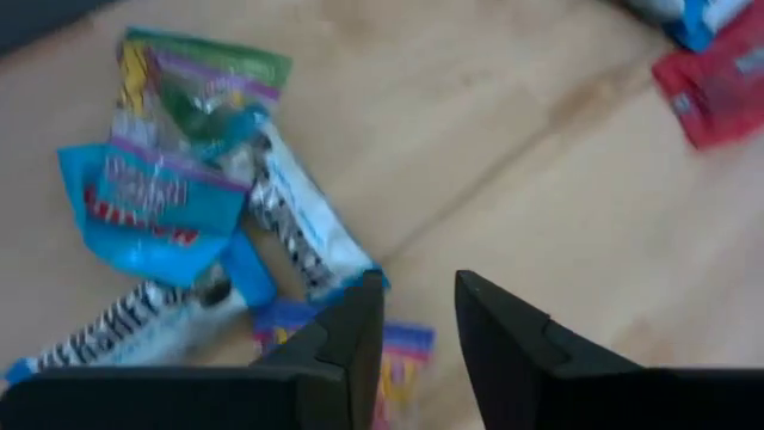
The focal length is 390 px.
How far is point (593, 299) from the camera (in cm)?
18.6
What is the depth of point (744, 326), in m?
0.202
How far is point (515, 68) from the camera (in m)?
0.185
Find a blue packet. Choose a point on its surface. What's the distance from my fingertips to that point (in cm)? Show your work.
Where the fingertips would meet: pixel (421, 286), depth ≈ 11.0 cm
Blue packet: pixel (162, 252), depth ≈ 13.8 cm
Forward = object depth - fingertip depth = 13.8 - 11.0 = 2.8 cm
Right of the fingertips ≈ -9.0 cm
Down from the fingertips ≈ -0.7 cm
Total distance = sqrt(forward^2 + right^2 + down^2) = sqrt(2.8^2 + (-9.0)^2 + (-0.7)^2) = 9.5 cm
